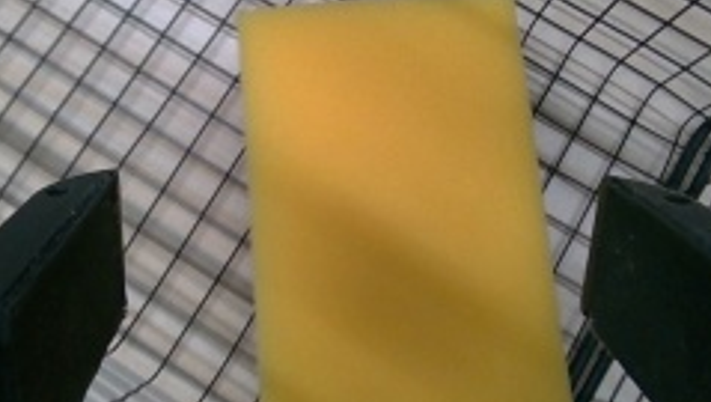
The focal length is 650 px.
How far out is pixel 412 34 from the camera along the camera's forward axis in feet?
0.524

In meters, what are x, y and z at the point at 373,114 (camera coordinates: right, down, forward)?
(0.004, -0.021, 0.156)

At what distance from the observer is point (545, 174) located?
0.192 m

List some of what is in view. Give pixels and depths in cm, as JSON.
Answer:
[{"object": "yellow sponge", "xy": [400, 218], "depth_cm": 15.2}]

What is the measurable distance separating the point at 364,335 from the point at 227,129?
0.074m

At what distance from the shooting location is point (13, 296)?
0.204ft

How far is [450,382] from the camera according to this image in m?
0.147

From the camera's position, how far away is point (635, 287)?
0.092 meters

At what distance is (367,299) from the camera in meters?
0.149

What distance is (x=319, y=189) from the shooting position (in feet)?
0.500

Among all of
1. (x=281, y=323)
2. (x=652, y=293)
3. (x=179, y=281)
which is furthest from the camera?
(x=179, y=281)

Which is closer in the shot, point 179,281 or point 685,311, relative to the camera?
point 685,311

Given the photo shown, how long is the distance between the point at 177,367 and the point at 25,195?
6.6cm

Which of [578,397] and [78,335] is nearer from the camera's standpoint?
[78,335]

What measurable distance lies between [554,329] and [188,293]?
0.309ft

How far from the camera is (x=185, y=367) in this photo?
0.175 metres

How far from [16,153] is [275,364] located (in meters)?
0.101

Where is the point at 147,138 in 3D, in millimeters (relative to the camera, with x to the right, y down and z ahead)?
(-61, -18, 182)
